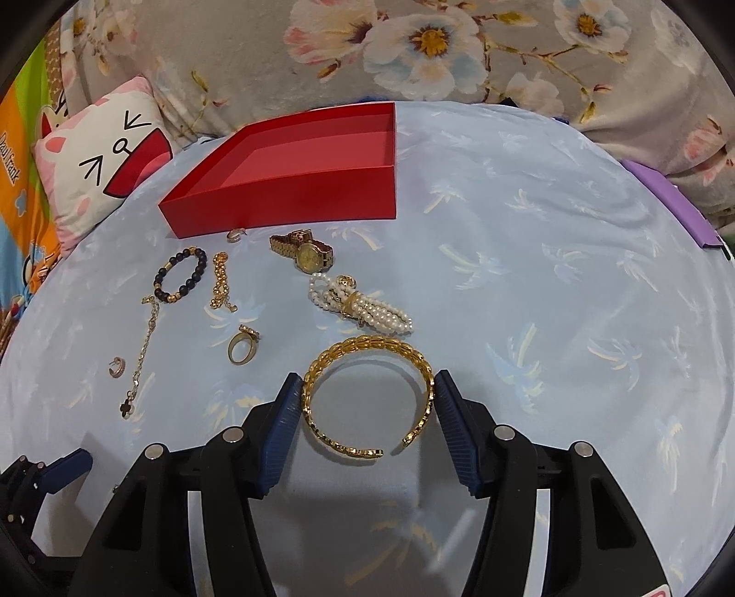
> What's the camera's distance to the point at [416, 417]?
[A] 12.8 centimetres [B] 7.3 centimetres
A
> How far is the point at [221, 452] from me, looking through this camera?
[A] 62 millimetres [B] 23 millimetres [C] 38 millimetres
A
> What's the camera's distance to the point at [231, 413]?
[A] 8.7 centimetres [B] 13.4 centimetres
B
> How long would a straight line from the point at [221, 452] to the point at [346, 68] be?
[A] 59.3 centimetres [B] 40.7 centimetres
A
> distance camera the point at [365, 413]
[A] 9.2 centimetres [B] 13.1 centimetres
B
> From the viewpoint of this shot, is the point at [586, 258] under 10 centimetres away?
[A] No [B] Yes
A
